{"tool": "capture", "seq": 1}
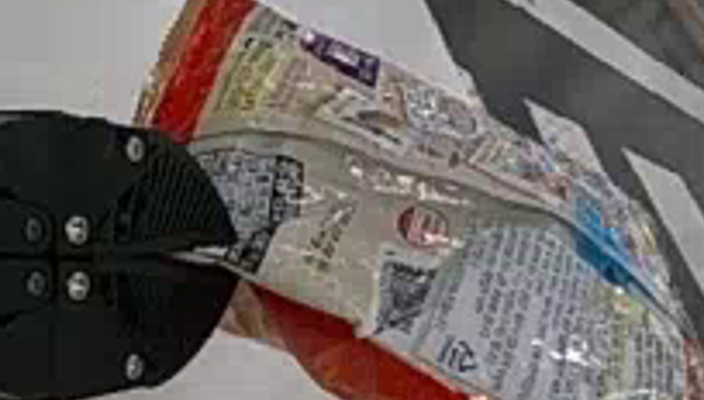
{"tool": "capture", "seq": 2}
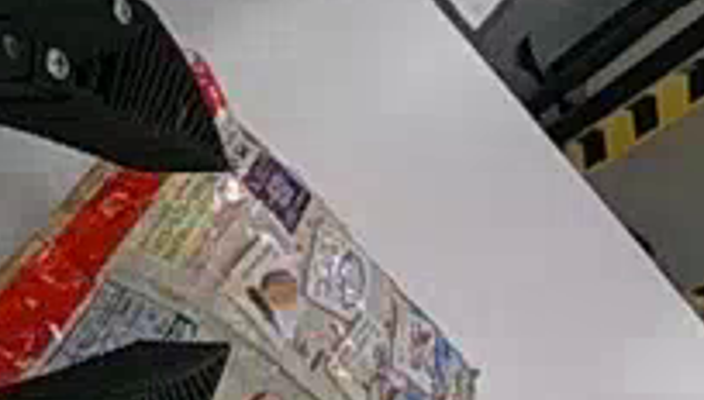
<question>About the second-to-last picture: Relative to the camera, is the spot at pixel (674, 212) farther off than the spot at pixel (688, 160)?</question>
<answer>nope</answer>
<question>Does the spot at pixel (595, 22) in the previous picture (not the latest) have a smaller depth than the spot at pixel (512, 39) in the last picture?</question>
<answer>nope</answer>
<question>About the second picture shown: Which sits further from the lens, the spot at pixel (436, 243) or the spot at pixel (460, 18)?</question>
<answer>spot at pixel (460, 18)</answer>
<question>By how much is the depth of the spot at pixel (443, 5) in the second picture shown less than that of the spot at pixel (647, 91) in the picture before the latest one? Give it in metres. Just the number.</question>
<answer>2.07</answer>
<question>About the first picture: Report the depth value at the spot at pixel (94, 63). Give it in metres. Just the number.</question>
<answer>0.43</answer>
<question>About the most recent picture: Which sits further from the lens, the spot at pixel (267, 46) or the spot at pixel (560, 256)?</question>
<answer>spot at pixel (560, 256)</answer>
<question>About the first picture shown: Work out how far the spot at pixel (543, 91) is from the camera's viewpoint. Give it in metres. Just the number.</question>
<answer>3.20</answer>
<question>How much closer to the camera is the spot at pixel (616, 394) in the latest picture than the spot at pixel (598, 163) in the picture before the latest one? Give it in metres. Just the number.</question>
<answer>2.54</answer>
